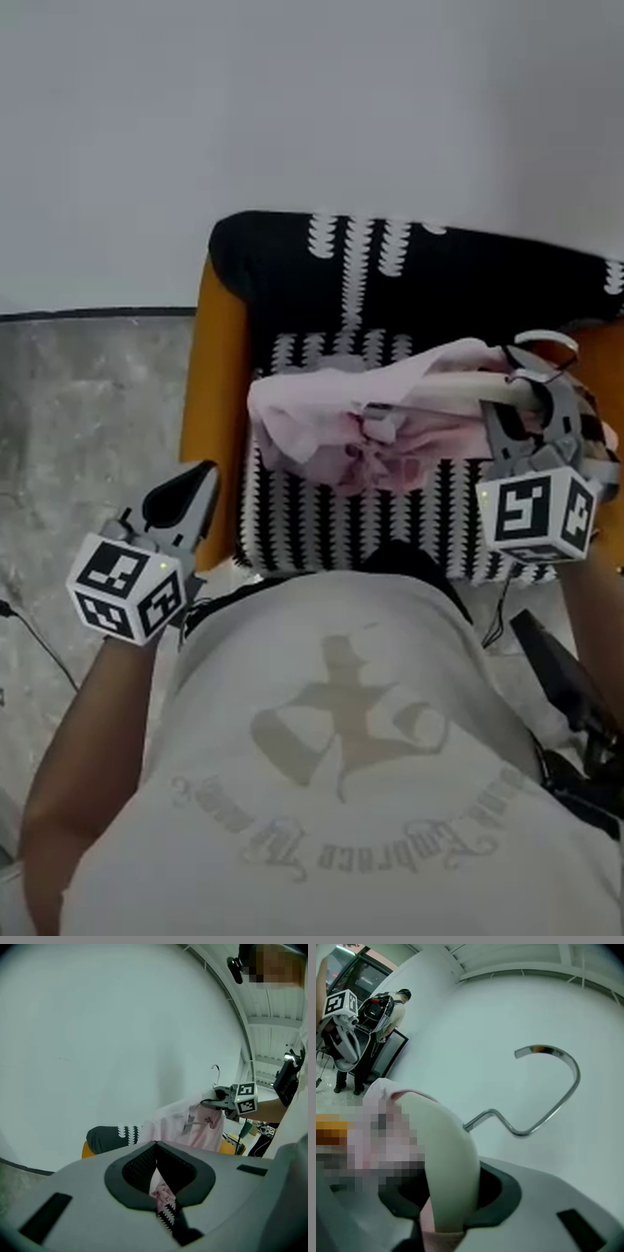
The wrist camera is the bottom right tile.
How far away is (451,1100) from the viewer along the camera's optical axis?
1.752 feet

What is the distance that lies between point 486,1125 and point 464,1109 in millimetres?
138

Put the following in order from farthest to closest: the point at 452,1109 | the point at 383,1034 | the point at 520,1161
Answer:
the point at 383,1034 > the point at 452,1109 > the point at 520,1161

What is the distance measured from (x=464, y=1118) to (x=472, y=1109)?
6.2 cm

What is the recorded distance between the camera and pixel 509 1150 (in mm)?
341

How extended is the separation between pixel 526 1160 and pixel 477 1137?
217 mm

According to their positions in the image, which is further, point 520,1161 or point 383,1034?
point 383,1034

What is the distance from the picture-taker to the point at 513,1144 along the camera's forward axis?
34.1cm

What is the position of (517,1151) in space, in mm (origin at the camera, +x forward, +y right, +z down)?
(329, 183, 194)

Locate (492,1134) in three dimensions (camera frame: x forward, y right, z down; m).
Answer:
(0.386, 0.095, 0.147)

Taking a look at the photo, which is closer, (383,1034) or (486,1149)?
(486,1149)

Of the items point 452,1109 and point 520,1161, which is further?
point 452,1109

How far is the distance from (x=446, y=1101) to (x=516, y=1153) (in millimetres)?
424

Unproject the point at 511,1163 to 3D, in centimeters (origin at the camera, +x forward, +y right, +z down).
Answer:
(31.9, 16.4, 24.1)

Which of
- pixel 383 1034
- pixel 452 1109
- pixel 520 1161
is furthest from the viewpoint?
pixel 383 1034

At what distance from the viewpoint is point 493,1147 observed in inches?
14.39

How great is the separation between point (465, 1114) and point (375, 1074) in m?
1.716

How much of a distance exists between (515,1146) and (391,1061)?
1.820 m

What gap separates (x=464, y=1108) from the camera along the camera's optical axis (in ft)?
1.588

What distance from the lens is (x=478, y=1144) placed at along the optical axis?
1.291 ft

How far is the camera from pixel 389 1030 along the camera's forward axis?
0.787m

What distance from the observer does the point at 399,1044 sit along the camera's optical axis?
1.174 m

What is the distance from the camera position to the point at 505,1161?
0.330 metres
